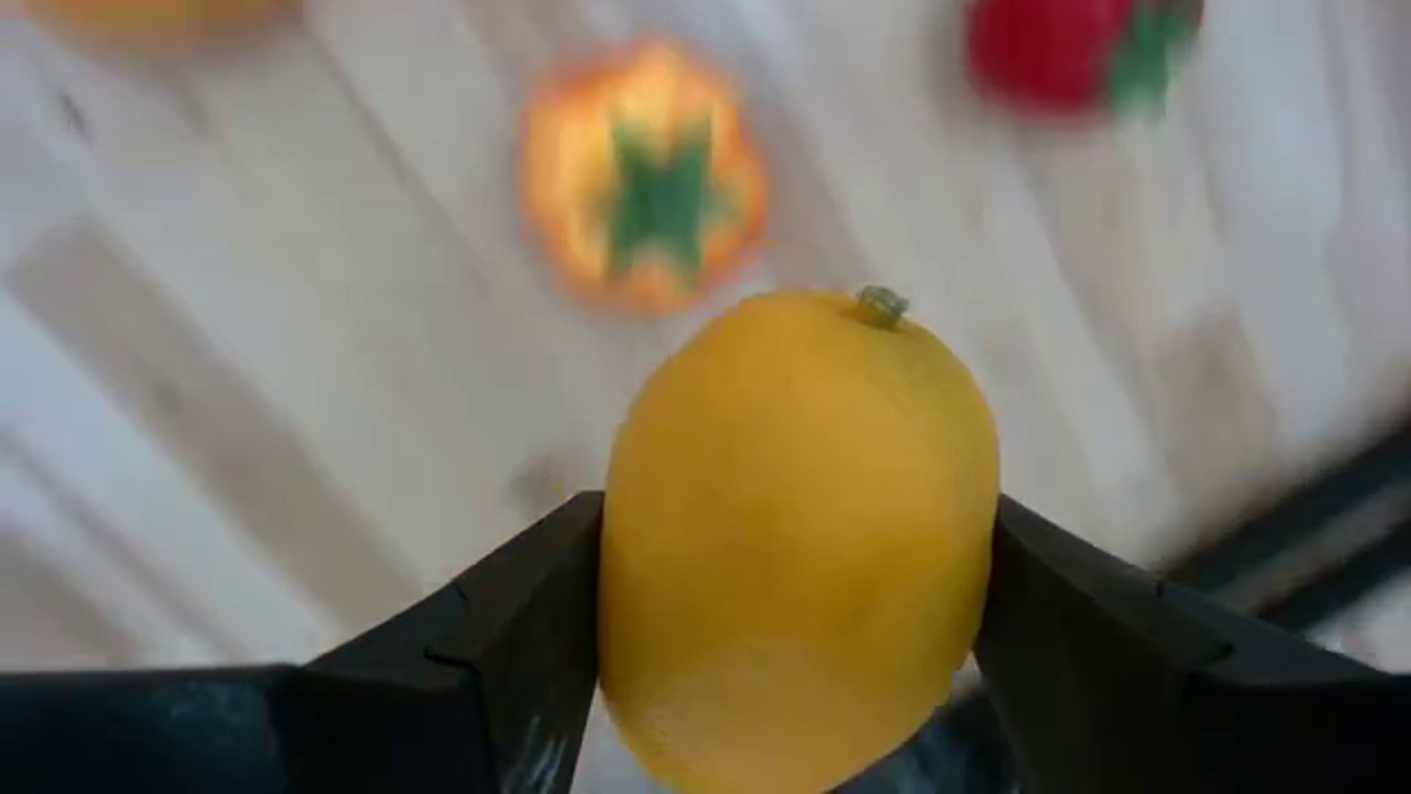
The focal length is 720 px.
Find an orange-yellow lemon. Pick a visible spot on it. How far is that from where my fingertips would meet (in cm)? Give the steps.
Where the fingertips would meet: at (781, 525), depth ~ 10.9 cm
Orange-yellow lemon: at (799, 541), depth ~ 8.2 cm
Forward = object depth - fingertip depth = 8.2 - 10.9 = -2.7 cm
Right of the fingertips ~ -0.1 cm
Down from the fingertips ~ -0.3 cm
Distance = sqrt(forward**2 + right**2 + down**2) = sqrt((-2.7)**2 + (-0.1)**2 + (-0.3)**2) = 2.7 cm
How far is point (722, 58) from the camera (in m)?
0.249
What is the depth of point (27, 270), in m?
0.232
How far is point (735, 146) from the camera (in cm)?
20.6
